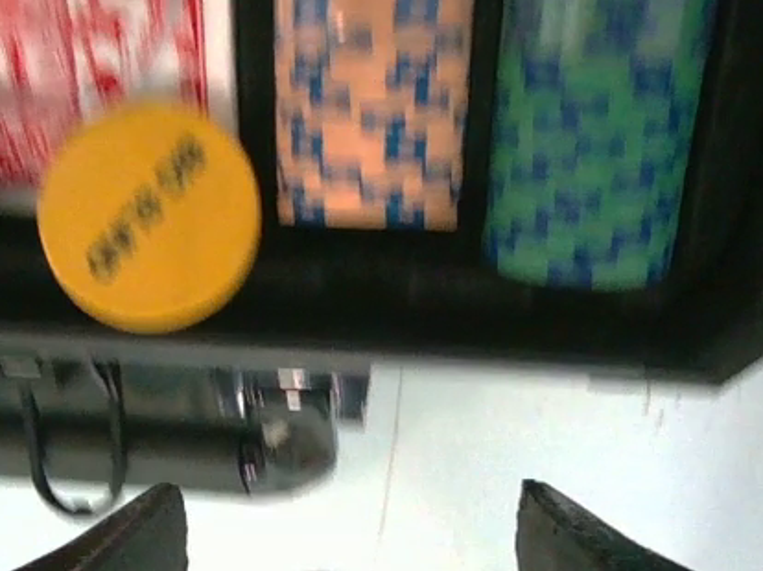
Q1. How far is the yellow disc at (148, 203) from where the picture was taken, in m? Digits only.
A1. 0.166

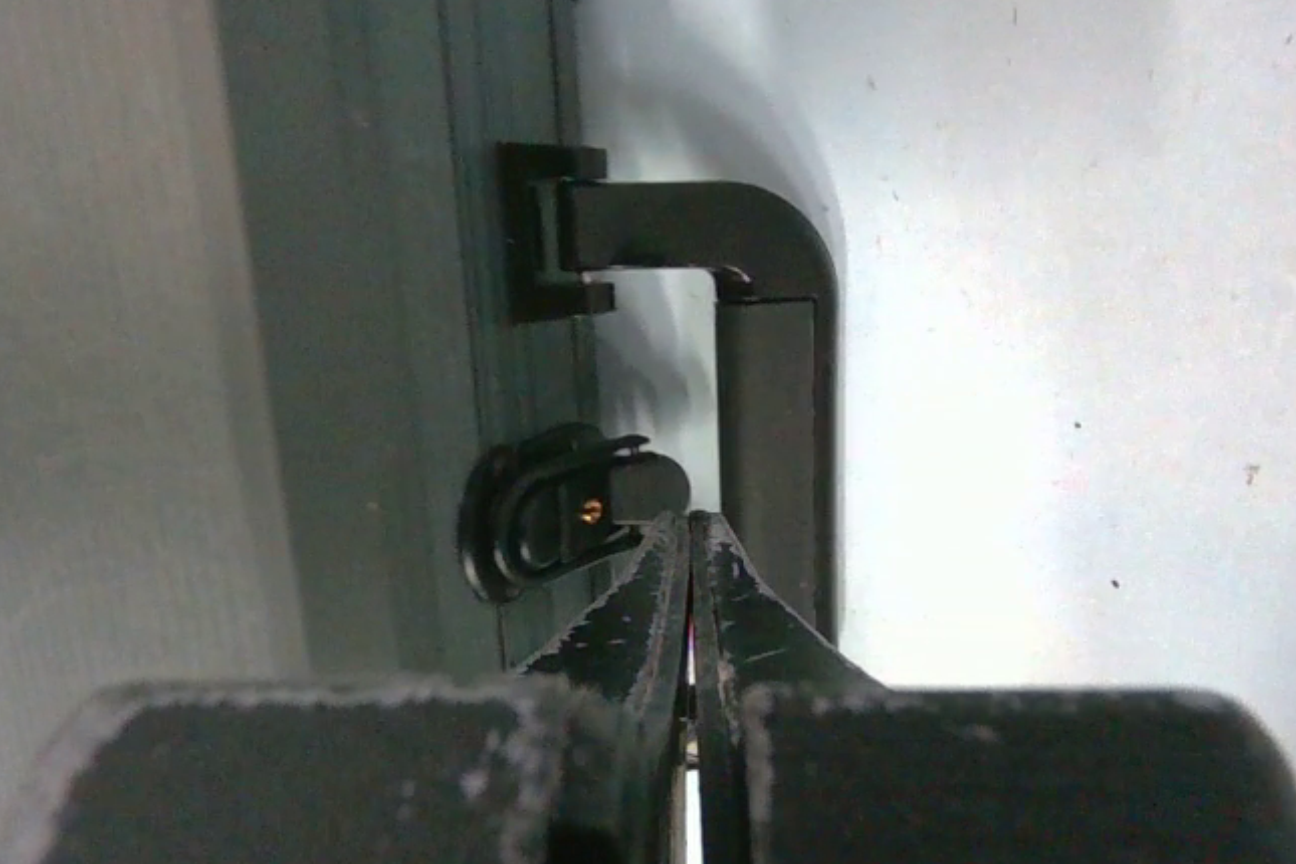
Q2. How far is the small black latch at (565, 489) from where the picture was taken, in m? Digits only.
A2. 0.182

